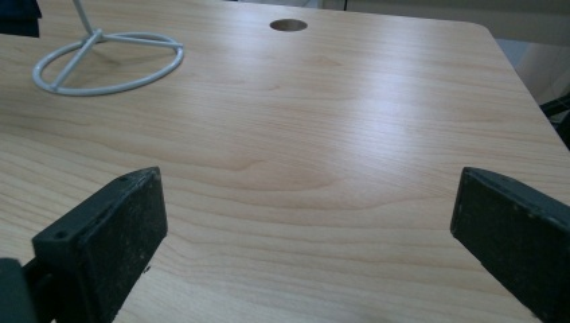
Q1. how far away is the surface at (496, 72) from the camera in this shot
A1. 28.7cm.

Q2. how about the surface at (328, 205), is it farther than 7cm from the camera
Yes or no?
A2. Yes.

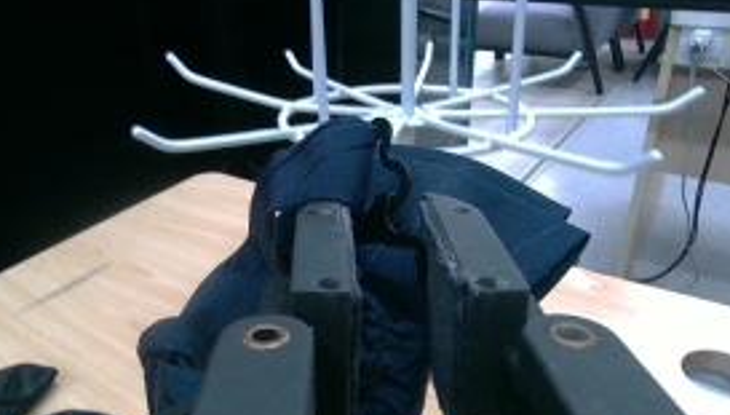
Q3. how far away is the surface at (643, 210) from the camera in this shot
A3. 155.0cm.

Q4. how about the surface at (383, 183), is it farther than 22cm from the camera
Yes or no?
A4. No.

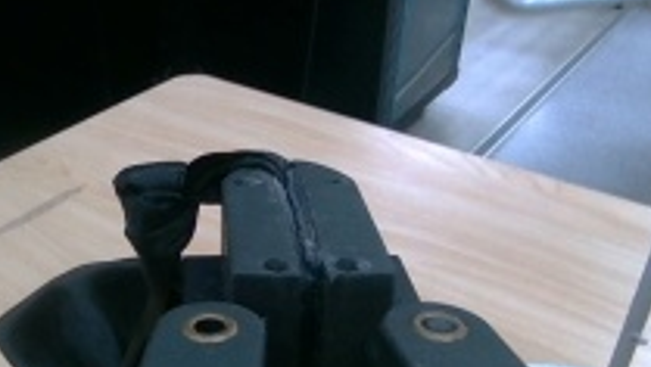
Q5. how far away is the surface at (182, 346) from the camera in this shot
A5. 6.5cm.

Q6. how about the surface at (546, 181), is it farther than 19cm from the camera
Yes or no?
A6. Yes.

